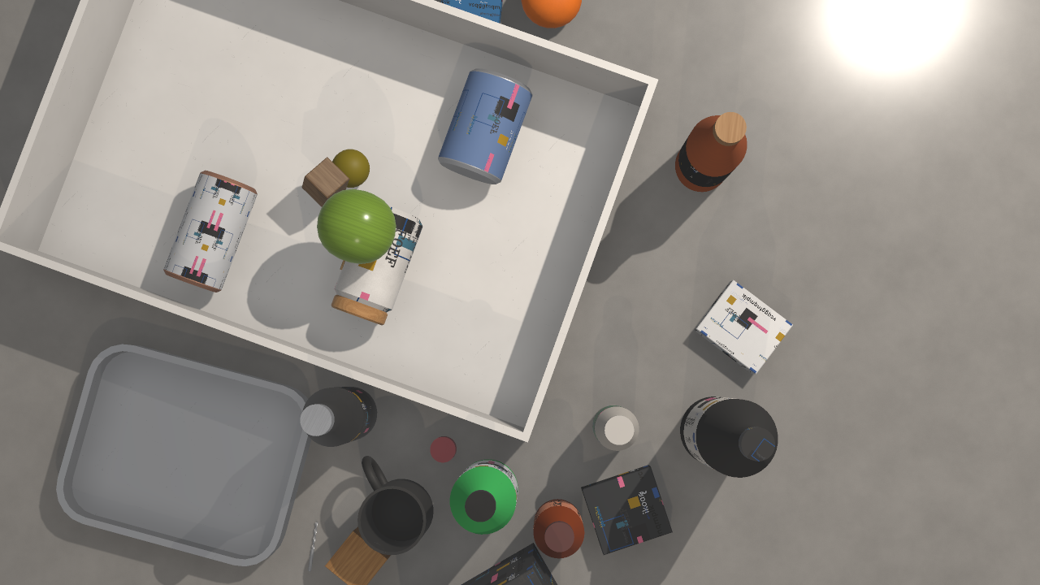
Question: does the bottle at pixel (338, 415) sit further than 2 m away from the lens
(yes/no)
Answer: no

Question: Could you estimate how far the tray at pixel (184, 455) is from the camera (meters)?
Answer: I'd estimate 1.49 m.

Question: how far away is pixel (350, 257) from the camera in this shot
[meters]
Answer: It's roughly 1.38 m from the lens.

